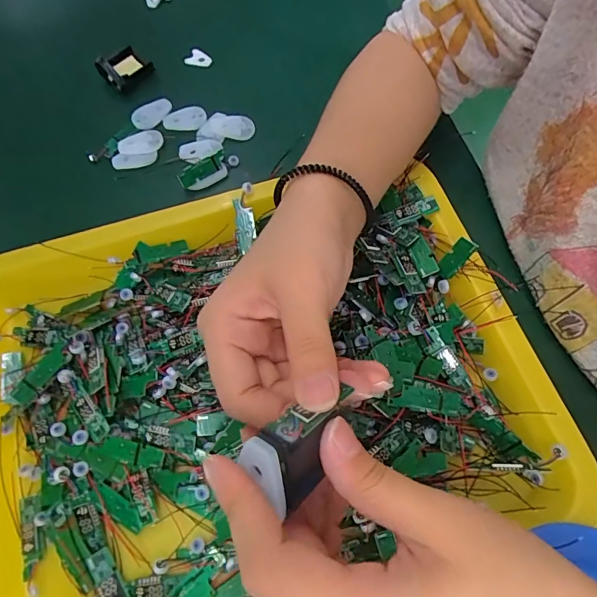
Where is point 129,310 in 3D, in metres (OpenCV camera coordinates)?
(-0.112, 0.008, 0.292)

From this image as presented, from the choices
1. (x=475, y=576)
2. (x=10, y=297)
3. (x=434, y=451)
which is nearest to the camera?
(x=475, y=576)

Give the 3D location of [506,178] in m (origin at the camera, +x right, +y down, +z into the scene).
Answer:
(0.142, -0.082, 0.301)

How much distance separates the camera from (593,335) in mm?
259

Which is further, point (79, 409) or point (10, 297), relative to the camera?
point (10, 297)

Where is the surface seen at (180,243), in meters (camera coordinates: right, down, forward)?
(-0.081, -0.038, 0.303)

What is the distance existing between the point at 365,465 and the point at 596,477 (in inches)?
5.95

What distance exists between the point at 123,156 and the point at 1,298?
14.1 cm

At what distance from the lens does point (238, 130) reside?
364 millimetres

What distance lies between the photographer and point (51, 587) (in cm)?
23.4

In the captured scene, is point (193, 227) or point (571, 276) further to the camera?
point (193, 227)

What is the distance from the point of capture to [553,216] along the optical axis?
0.250 metres

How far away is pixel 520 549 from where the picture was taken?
0.142 m

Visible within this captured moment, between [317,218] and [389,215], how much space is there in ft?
0.337

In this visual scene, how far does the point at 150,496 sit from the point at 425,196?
25.1 cm

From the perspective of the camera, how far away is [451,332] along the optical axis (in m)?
0.264

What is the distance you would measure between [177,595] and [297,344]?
0.164m

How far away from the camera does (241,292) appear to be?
0.186 metres

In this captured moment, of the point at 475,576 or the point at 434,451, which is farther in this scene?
the point at 434,451

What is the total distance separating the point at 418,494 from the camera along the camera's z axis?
0.488ft

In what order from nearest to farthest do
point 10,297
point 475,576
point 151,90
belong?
point 475,576
point 10,297
point 151,90

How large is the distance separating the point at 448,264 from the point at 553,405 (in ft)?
0.320

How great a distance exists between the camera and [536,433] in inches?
9.59
